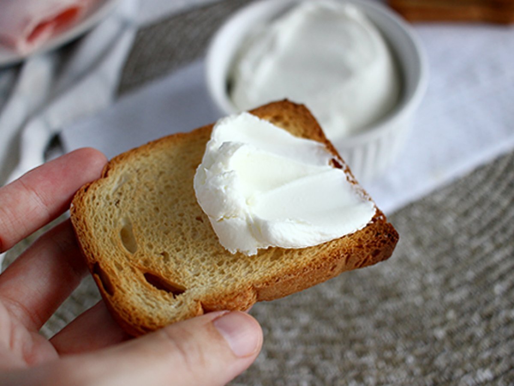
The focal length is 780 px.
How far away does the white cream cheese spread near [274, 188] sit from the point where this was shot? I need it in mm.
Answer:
About 235 mm.
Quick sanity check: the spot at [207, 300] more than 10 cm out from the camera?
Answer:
Yep.
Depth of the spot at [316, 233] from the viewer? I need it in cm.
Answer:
About 22.8 cm.
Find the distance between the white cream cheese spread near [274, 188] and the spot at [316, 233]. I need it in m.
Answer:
About 0.019 m.
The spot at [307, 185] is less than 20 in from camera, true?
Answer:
Yep.
